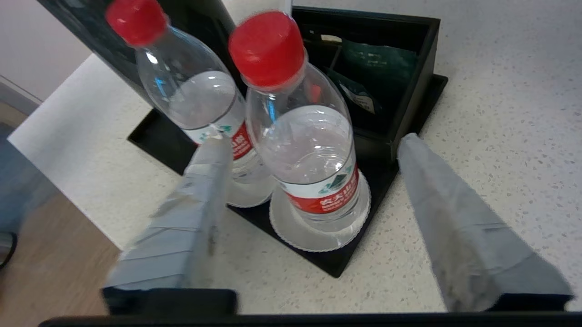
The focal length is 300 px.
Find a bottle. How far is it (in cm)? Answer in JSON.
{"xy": [298, 116], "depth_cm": 15.6}
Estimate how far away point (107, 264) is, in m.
1.25
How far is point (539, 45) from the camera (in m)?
0.31
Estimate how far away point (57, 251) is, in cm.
139.2
